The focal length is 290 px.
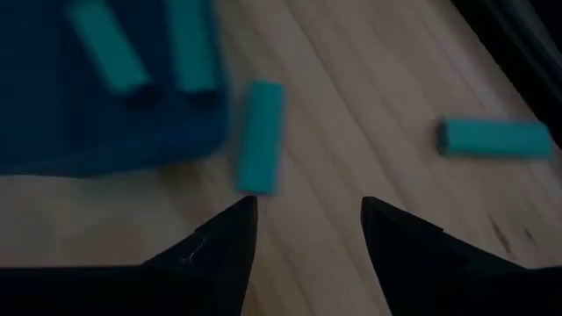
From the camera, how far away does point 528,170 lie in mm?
213

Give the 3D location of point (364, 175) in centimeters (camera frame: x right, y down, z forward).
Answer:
(5.8, 1.2, 20.4)

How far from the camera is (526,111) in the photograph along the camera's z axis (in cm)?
22.6

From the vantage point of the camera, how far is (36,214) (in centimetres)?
18.2

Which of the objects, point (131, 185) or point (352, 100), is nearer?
point (131, 185)

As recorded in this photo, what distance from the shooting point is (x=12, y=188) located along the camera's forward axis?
185mm

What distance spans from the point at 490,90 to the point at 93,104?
30.2 cm

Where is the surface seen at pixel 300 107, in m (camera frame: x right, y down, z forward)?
(0.013, -0.038, 0.213)

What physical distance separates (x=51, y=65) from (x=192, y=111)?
4.04 inches

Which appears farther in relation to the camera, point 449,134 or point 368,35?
point 368,35

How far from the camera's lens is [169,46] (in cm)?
20.9

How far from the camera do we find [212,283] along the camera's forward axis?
2.41 inches

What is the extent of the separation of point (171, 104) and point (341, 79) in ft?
0.417

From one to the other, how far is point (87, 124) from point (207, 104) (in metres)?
0.083

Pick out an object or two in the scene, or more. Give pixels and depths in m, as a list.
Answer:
- cyan block [261, 135]: 0.193 m

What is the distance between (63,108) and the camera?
0.639ft

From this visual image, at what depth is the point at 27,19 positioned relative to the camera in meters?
0.183

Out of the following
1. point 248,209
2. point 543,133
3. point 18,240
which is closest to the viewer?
point 248,209
